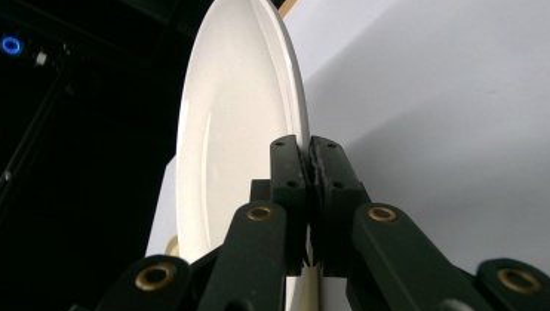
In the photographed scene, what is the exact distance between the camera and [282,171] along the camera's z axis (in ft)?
0.282

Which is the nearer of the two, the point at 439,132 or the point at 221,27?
the point at 439,132

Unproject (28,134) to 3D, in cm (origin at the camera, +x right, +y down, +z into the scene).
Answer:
(-94.3, -8.3, 122.5)

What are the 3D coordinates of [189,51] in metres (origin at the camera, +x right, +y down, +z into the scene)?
(-0.393, -0.479, 1.465)

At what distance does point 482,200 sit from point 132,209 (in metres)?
1.437

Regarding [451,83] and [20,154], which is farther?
[20,154]

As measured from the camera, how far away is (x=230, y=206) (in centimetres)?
21.2

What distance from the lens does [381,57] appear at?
229 mm

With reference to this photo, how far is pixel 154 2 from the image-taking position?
1.405 metres

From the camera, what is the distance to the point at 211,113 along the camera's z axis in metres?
0.240

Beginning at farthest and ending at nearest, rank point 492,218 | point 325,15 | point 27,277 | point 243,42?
1. point 27,277
2. point 325,15
3. point 243,42
4. point 492,218

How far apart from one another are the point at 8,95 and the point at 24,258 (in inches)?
24.86

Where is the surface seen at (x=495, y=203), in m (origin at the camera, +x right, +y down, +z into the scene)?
(0.092, 0.020, 0.133)

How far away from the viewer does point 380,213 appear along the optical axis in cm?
7.0

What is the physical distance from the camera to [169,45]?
143.4 cm

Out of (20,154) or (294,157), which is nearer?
(294,157)

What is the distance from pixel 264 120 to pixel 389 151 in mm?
78

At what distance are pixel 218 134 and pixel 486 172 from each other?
16.4 centimetres

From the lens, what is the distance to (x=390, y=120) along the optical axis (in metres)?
0.202

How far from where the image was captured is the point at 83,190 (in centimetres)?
129.6

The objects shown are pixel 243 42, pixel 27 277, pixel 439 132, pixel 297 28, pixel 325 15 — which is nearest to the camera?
pixel 439 132

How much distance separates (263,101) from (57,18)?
1.526m

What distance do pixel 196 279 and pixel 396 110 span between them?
0.174m
